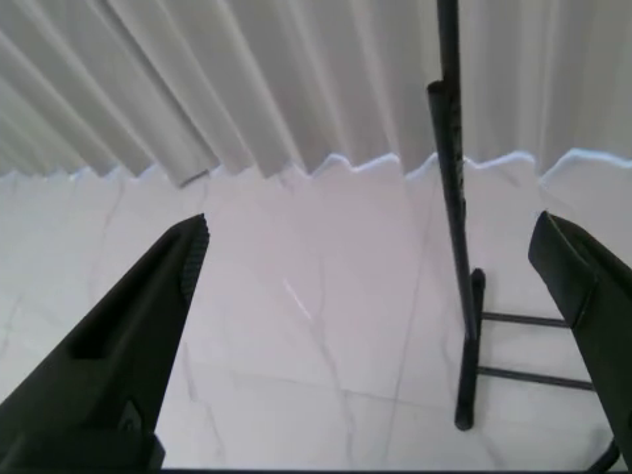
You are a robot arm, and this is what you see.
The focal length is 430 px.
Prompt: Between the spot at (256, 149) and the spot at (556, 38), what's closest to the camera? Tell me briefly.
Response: the spot at (556, 38)

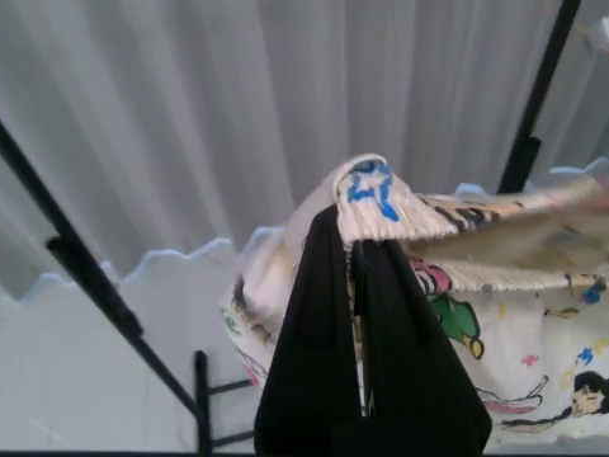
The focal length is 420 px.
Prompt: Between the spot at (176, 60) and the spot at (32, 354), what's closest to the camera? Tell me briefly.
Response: the spot at (176, 60)

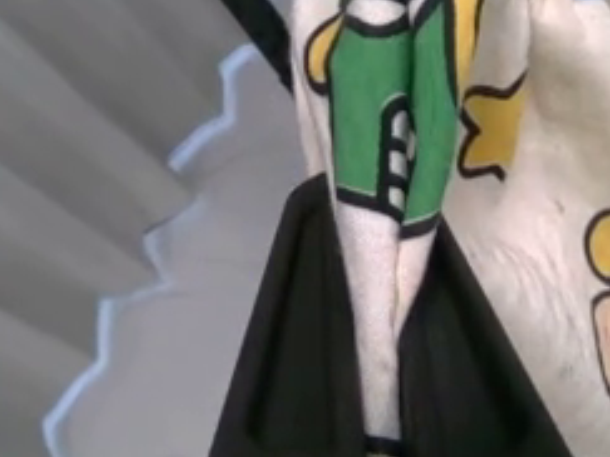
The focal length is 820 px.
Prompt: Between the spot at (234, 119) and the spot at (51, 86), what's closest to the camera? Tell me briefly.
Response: the spot at (51, 86)

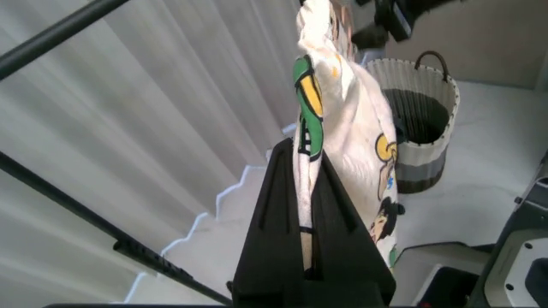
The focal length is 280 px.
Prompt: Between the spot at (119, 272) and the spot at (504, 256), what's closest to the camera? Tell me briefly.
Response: the spot at (504, 256)

